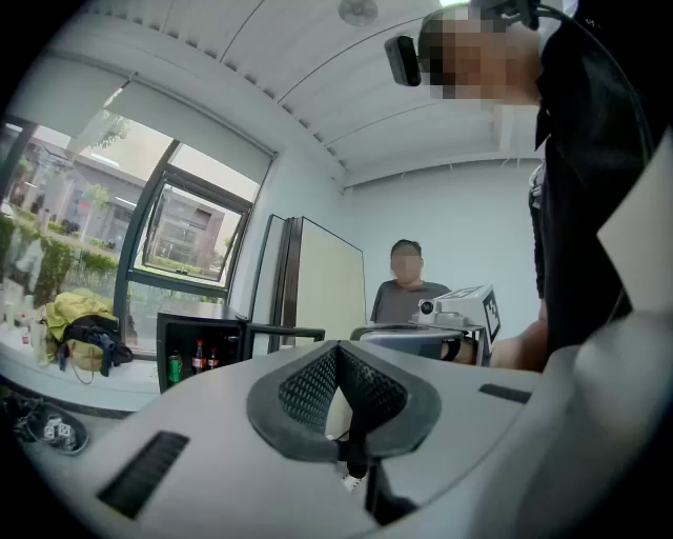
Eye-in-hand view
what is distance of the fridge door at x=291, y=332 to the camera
I'd estimate 72 centimetres.
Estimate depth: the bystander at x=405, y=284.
Looks like 89 centimetres.
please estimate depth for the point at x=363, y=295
It's about 171 centimetres away.
